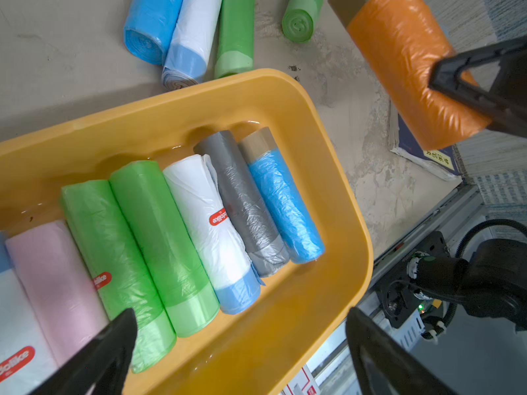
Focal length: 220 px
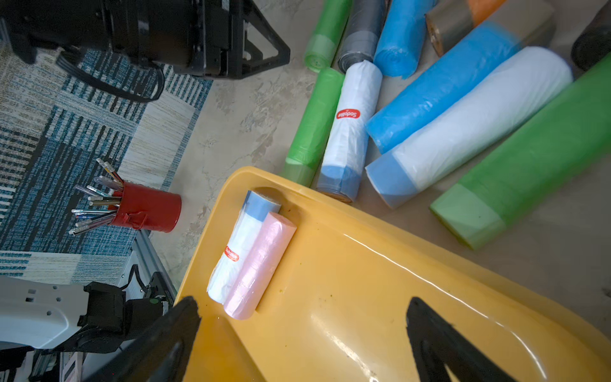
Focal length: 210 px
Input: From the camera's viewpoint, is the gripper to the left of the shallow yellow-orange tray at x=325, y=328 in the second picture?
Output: Yes.
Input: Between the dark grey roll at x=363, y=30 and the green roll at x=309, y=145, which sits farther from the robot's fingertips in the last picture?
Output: The dark grey roll.
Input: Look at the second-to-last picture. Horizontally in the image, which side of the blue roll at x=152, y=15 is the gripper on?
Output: Right.
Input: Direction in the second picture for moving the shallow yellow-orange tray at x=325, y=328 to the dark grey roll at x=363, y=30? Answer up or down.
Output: Up.
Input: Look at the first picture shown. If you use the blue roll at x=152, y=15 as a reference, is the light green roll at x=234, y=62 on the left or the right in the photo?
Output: Right.
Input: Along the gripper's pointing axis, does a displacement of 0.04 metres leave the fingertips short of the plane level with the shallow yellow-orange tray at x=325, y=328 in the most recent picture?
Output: Yes.
